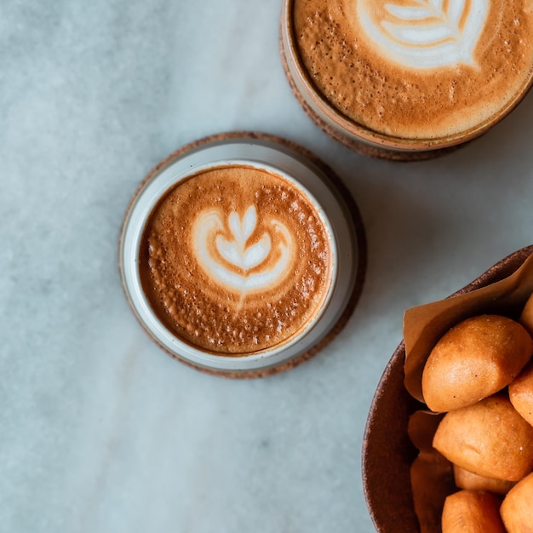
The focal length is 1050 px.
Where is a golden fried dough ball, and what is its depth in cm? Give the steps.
Pixel: (474, 361)
Endpoints: (424, 397), (524, 328)
Size in the image = √((524 − 424)² + (397 − 328)²) = 121 px
Physical size ≈ 3.9 cm
Distance from the camera = focal length × physical size / size in the image = 1050 × 3.9 / 121 = 33.8 cm
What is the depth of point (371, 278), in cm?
42.2
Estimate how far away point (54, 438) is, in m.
0.430
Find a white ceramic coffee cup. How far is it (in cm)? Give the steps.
Pixel: (293, 176)
Endpoints: (134, 195), (351, 297)
Size in the image = √((351 − 134)² + (297 − 195)²) = 240 px
Physical size ≈ 9.0 cm
Distance from the camera = focal length × physical size / size in the image = 1050 × 9.0 / 240 = 39.4 cm
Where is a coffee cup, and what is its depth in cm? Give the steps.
Pixel: (242, 255)
Endpoints: (126, 215), (358, 295)
Size in the image = √((358 − 126)² + (295 − 215)²) = 245 px
Physical size ≈ 9.0 cm
Distance from the camera = focal length × physical size / size in the image = 1050 × 9.0 / 245 = 38.6 cm
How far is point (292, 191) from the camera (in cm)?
38.2
